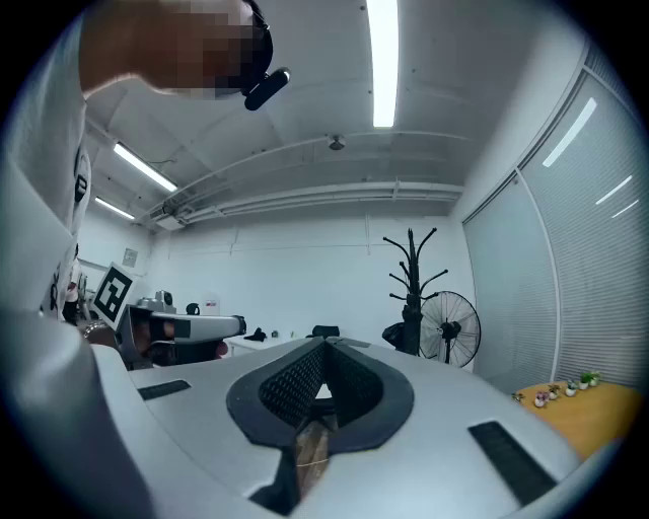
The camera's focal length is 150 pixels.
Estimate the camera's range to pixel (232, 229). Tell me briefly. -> Approximately 2.75 metres.
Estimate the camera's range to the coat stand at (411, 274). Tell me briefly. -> Approximately 0.75 metres.
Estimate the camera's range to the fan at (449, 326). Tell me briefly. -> Approximately 1.15 metres.
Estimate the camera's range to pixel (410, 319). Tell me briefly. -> Approximately 0.60 metres.
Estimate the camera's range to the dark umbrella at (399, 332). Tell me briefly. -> Approximately 0.62 metres.
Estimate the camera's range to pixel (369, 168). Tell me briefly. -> Approximately 2.24 metres.
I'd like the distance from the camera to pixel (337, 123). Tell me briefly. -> 1.74 metres, roughly.
